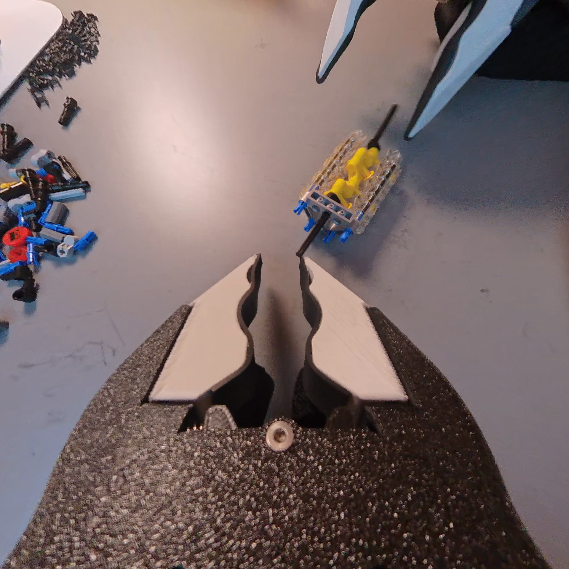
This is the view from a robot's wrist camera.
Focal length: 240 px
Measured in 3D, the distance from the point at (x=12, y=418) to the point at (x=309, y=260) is 19.4 cm.
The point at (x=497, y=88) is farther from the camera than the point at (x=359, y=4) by 9.0 cm.
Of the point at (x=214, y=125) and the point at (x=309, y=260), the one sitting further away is the point at (x=214, y=125).
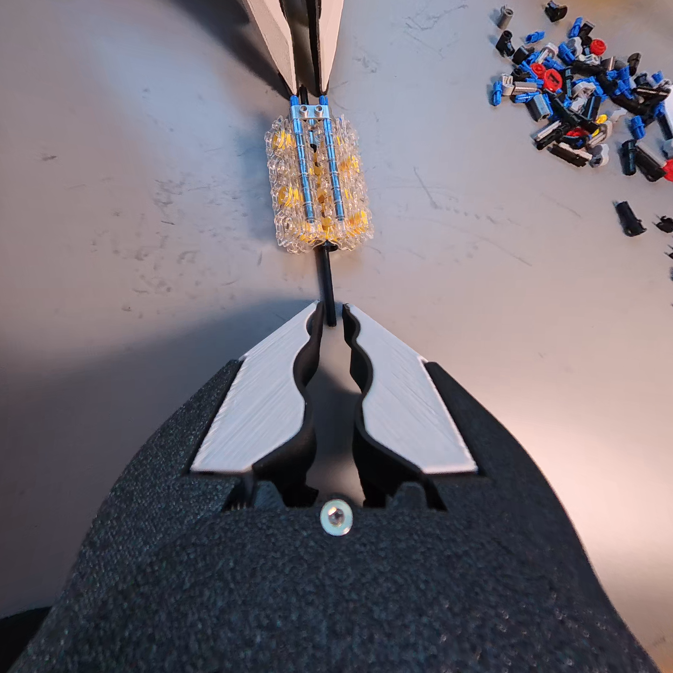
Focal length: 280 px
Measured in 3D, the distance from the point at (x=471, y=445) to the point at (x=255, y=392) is 6.0 cm.
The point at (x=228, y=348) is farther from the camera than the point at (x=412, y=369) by 5.2 cm.
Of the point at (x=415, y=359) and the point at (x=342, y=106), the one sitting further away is the point at (x=342, y=106).
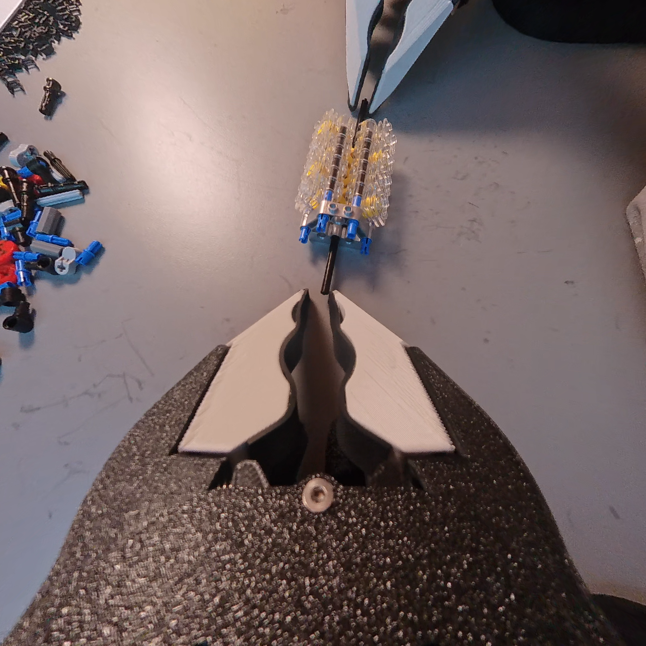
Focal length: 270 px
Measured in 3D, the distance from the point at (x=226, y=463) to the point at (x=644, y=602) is 20.3 cm.
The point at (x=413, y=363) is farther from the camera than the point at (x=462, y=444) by 2.4 cm.
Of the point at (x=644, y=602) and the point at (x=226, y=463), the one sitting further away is the point at (x=644, y=602).
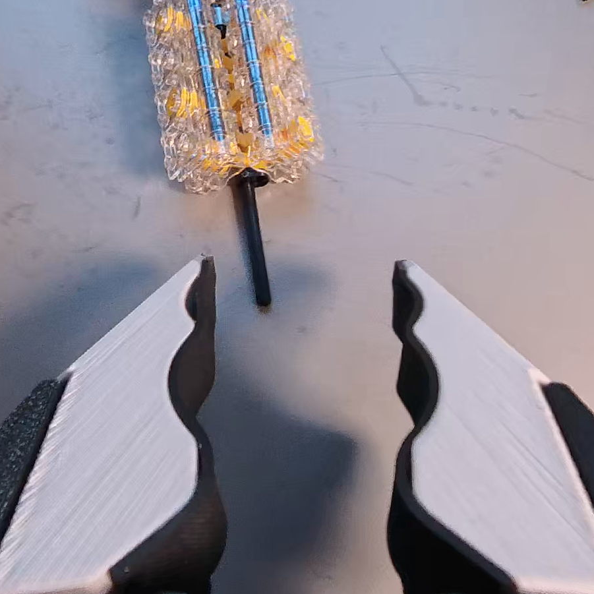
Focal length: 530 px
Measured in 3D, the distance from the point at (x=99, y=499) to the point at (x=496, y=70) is 21.1 cm.
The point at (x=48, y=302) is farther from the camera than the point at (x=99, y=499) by 9.9 cm.
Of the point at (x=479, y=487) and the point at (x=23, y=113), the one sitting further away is the point at (x=23, y=113).
